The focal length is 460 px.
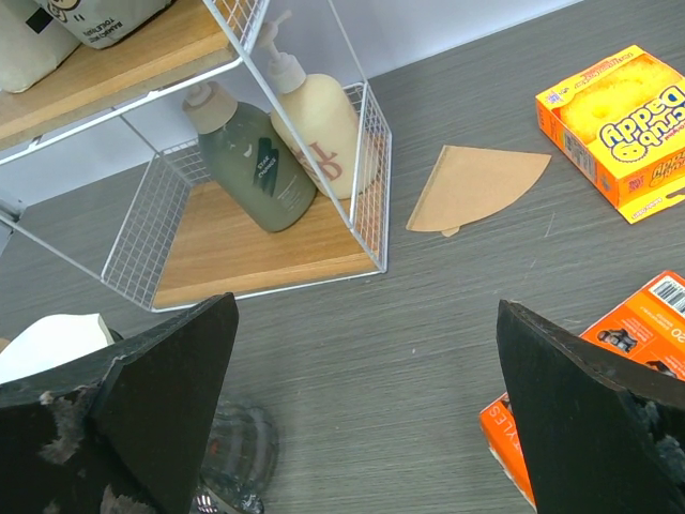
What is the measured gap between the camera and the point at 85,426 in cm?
7.6

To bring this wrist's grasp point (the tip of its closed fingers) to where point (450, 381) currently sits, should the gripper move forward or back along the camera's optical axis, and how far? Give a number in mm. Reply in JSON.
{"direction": "forward", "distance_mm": 222}

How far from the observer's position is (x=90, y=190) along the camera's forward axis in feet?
2.715

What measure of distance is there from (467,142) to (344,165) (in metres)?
0.142

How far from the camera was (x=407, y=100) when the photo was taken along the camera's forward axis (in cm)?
58.5

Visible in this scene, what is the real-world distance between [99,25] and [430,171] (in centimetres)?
32.4

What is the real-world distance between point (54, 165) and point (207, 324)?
86.5 centimetres

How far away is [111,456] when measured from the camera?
0.275 feet

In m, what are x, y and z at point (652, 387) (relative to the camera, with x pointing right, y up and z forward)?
(0.054, -0.023, 0.076)

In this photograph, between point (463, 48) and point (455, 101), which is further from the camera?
point (463, 48)

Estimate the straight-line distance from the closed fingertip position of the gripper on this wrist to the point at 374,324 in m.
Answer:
0.286

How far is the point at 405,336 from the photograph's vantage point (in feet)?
1.346

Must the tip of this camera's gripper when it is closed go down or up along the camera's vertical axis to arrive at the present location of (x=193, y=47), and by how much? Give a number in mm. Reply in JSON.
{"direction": "up", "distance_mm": 150}

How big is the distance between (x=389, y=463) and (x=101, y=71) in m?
0.368

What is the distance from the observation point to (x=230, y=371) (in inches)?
18.76

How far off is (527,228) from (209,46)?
0.298 metres

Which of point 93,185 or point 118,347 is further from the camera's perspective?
point 93,185

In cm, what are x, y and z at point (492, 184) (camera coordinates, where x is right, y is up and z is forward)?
(15.1, 7.2, 45.4)

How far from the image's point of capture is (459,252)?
1.415 feet

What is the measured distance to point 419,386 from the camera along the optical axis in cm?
38.0

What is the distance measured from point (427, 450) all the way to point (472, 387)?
0.196 feet

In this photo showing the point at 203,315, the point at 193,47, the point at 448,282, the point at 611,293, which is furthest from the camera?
the point at 448,282

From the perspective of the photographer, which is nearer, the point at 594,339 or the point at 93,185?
the point at 594,339

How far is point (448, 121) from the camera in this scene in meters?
0.531

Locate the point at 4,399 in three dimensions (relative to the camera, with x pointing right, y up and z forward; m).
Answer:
(-0.049, -0.021, 0.070)

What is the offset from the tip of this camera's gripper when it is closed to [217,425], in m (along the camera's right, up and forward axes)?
(-0.102, -0.111, 0.209)

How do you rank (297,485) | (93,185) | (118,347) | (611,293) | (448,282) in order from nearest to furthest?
(118,347) < (611,293) < (297,485) < (448,282) < (93,185)
